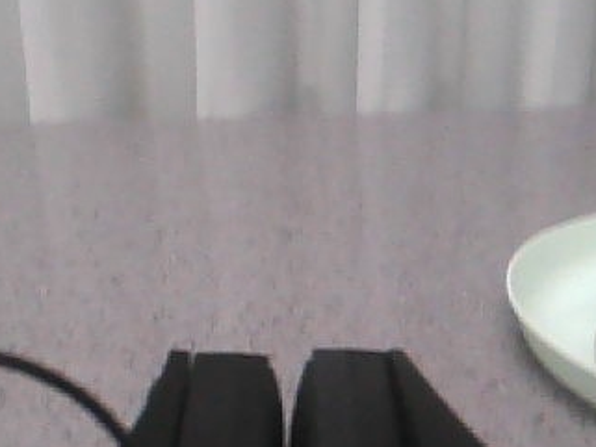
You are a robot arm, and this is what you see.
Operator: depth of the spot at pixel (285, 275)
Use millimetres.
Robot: 417 mm.
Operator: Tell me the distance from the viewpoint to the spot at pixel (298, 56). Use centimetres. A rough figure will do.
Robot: 72 cm.
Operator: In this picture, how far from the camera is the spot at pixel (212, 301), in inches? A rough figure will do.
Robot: 16 in.
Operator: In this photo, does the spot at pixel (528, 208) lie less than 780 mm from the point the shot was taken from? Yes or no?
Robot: Yes.
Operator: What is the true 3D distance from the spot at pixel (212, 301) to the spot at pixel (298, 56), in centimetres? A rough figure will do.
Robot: 37 cm.
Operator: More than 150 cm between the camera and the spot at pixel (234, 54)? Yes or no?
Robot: No.
